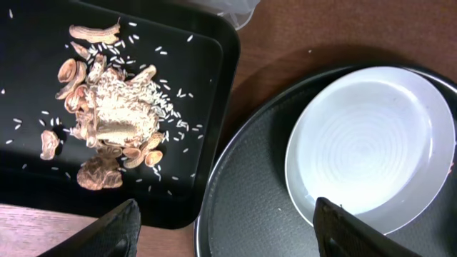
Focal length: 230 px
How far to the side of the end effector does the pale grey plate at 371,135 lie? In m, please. Looks like 0.160 m to the right.
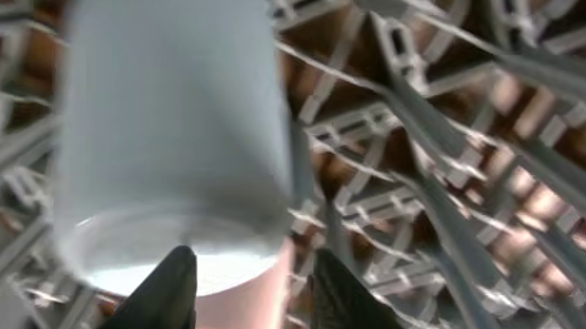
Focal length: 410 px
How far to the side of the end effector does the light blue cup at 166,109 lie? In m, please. Looks like 0.022 m to the left.
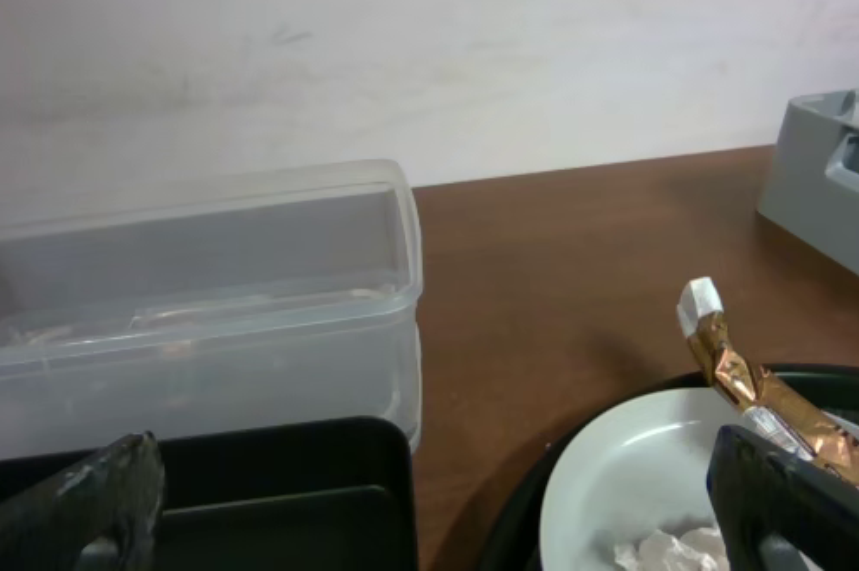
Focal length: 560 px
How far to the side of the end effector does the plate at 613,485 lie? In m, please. Looks like 0.084 m to the right.
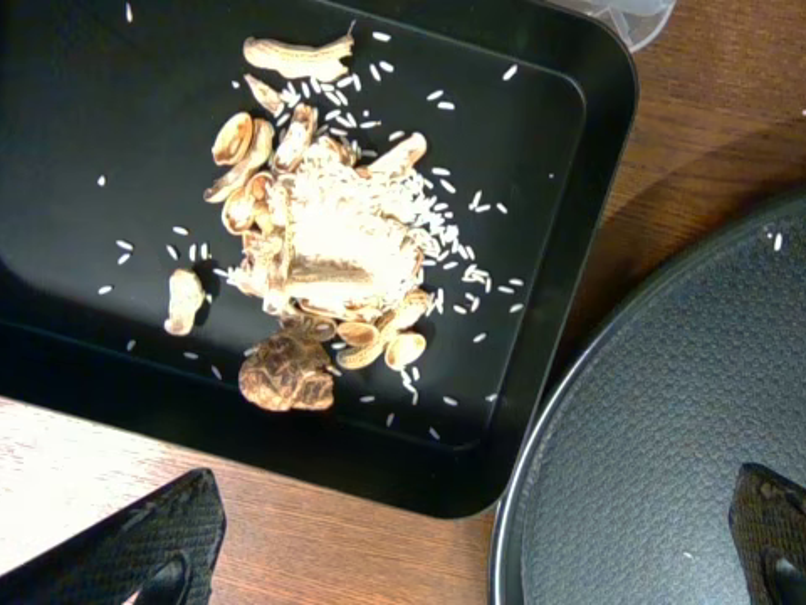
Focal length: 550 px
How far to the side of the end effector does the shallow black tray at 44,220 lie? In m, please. Looks like 0.187 m to the left.
